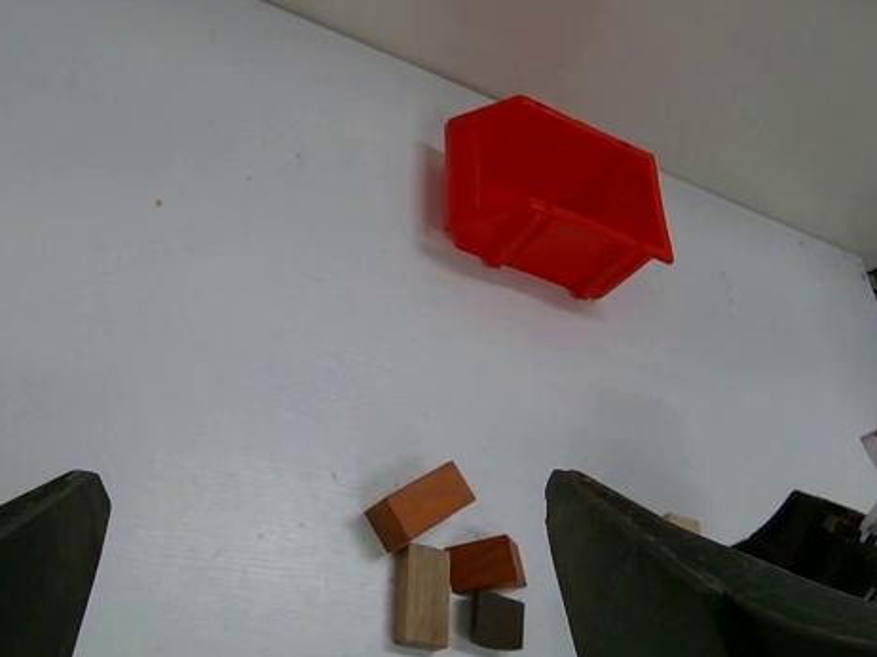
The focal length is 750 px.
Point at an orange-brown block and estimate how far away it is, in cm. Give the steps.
Pixel: (420, 507)
Endpoints: (375, 533), (464, 478)
Span in pixels = sqrt((464 - 375)^2 + (533 - 478)^2) = 105 px
Physical span ≈ 6.6 cm
Distance = focal length * physical span / span in pixels = 750 * 6.6 / 105 = 47.1 cm
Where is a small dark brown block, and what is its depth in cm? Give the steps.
Pixel: (498, 619)
Endpoints: (495, 593), (495, 650)
Span in pixels = 650 - 593 = 57 px
Physical span ≈ 3.4 cm
Distance = focal length * physical span / span in pixels = 750 * 3.4 / 57 = 44.7 cm
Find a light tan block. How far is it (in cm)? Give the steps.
Pixel: (420, 595)
Endpoints: (421, 545), (421, 648)
Span in pixels = 648 - 545 = 103 px
Physical span ≈ 6.0 cm
Distance = focal length * physical span / span in pixels = 750 * 6.0 / 103 = 43.7 cm
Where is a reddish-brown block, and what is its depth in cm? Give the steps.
Pixel: (486, 563)
Endpoints: (450, 568), (520, 560)
Span in pixels = sqrt((520 - 450)^2 + (568 - 560)^2) = 70 px
Physical span ≈ 4.4 cm
Distance = focal length * physical span / span in pixels = 750 * 4.4 / 70 = 47.1 cm
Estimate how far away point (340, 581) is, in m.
0.440
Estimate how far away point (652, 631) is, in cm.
9.9
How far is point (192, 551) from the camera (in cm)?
41.1
